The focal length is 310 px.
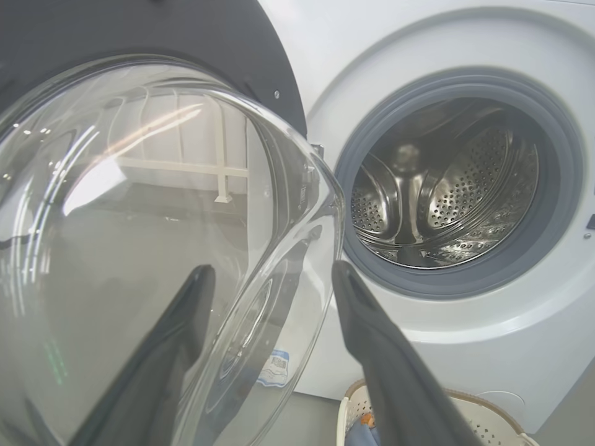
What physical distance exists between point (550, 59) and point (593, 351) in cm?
44.1

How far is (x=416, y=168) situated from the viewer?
0.718 meters

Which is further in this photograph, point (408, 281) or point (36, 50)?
point (408, 281)

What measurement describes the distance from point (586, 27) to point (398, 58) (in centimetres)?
18.9

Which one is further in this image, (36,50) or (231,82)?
(231,82)

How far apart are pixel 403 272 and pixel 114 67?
0.480 metres

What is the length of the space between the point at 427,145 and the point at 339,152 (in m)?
0.364

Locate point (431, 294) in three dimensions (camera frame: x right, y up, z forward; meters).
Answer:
(0.209, -0.114, 0.494)

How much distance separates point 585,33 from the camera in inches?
12.26

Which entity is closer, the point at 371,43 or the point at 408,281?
the point at 371,43

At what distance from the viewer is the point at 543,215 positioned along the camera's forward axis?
0.424 metres

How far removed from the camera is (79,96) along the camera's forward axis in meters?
0.123

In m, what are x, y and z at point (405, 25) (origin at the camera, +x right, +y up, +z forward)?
(0.118, 0.217, 0.333)

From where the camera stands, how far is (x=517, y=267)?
1.484 feet

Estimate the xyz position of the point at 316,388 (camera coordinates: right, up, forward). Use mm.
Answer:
(36, -324, 603)

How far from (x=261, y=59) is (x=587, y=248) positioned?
1.616 ft

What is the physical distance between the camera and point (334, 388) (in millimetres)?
594

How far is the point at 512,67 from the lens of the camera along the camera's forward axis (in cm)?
34.6

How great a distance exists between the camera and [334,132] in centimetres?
40.7

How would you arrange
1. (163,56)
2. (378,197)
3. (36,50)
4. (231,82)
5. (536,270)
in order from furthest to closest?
(378,197) > (536,270) > (231,82) > (163,56) > (36,50)

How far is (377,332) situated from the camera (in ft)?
0.243

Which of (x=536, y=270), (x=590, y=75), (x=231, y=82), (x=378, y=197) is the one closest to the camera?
(x=231, y=82)

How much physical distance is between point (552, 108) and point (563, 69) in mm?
42
